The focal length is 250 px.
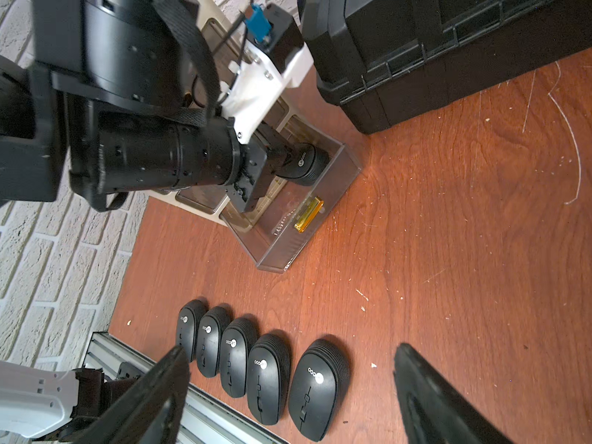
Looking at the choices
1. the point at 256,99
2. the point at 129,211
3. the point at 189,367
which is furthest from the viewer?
the point at 129,211

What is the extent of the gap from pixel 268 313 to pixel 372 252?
0.578ft

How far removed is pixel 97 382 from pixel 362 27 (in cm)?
59.6

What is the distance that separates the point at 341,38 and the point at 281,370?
0.350 m

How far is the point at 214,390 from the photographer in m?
0.394

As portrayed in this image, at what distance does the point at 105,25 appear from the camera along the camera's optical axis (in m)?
0.126

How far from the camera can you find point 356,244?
330 mm

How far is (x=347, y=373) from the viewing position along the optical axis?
28.7 centimetres

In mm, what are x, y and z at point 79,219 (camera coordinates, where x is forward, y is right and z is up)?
(645, -563, 5)

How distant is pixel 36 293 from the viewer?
1.911ft

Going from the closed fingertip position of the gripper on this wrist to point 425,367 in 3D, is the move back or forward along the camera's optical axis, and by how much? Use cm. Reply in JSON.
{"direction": "back", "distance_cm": 1.7}

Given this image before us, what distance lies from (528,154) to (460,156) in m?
0.058

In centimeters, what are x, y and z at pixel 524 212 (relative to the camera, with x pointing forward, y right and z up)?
(24.5, 22.3, 0.8)

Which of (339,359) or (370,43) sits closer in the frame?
(370,43)

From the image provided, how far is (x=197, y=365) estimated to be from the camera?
1.321 feet

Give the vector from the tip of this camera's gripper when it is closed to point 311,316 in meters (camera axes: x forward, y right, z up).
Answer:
(0.240, 0.021, -0.069)

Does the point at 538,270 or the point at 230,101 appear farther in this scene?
the point at 538,270

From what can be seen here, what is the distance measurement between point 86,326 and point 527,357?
884 millimetres

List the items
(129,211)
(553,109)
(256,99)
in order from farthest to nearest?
(129,211) → (553,109) → (256,99)

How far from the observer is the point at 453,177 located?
11.33 inches

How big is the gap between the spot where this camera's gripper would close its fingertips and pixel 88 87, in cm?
16.4

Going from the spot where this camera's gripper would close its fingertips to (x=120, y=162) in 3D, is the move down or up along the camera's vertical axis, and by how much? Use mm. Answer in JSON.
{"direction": "up", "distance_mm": 84}

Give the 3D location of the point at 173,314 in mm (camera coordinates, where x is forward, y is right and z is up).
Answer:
(502, -246, -173)

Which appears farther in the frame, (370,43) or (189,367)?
(189,367)

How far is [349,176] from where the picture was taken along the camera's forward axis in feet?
1.108

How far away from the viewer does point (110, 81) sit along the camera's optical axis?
13.5 centimetres

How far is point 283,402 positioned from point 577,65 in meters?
0.475
